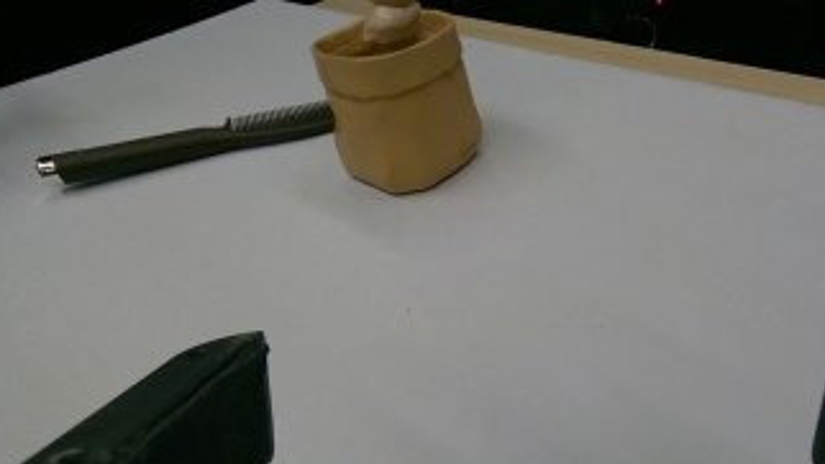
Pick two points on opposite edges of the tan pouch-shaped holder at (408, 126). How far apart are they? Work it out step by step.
Physical size ≈ 7.1 cm
Edges: (337, 119), (466, 85)
Size in pixels = √((466 − 337)² + (119 − 85)²) = 133 px
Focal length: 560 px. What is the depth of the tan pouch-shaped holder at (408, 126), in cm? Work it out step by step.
Distance from the camera = focal length × physical size ÷ size in pixels = 560 × 7.1 ÷ 133 = 29.9 cm
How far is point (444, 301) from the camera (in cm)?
25.0
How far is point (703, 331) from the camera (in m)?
0.222
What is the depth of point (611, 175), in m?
0.311
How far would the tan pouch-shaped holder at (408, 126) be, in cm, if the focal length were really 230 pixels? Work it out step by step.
Distance from the camera = focal length × physical size ÷ size in pixels = 230 × 7.1 ÷ 133 = 12.3 cm
